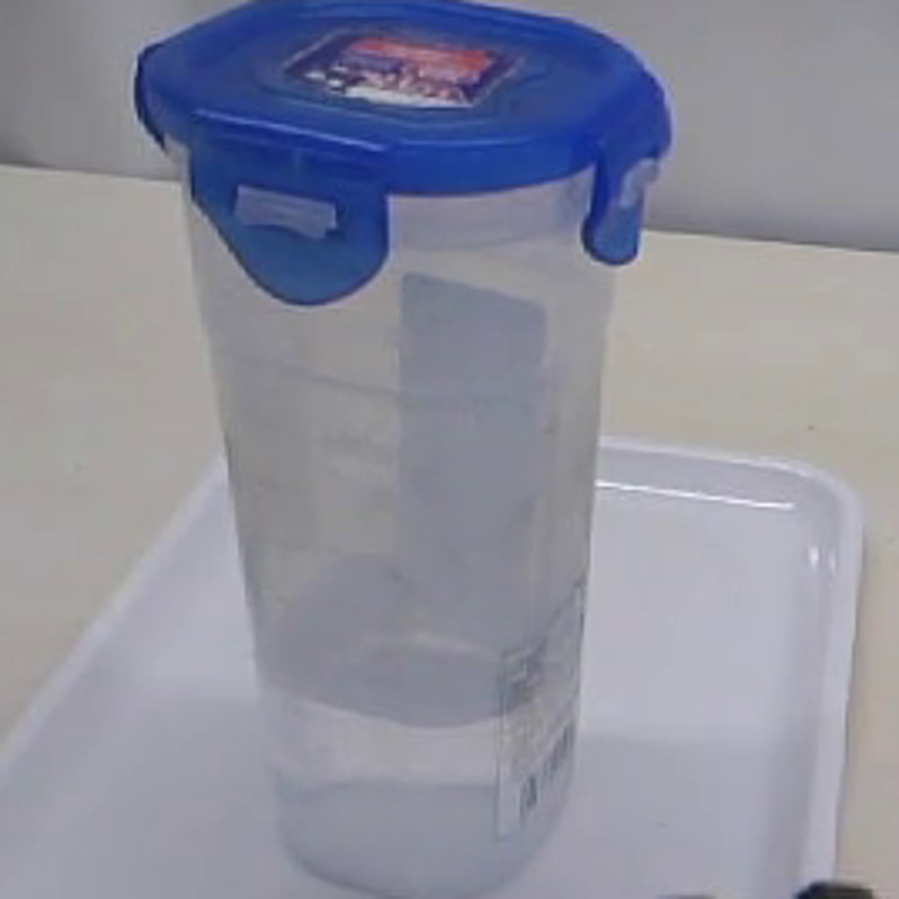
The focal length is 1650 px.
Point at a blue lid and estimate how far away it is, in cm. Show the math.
Position in the image: (310, 109)
Opposite edges: (185, 166), (664, 102)
Span in the image = √((664 - 185)² + (166 - 102)²) = 483 px
Physical span ≈ 8.2 cm
Depth = focal length × physical span / span in the image = 1650 × 8.2 / 483 = 28.0 cm
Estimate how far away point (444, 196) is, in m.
0.259
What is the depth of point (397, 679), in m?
0.337
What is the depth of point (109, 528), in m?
0.498
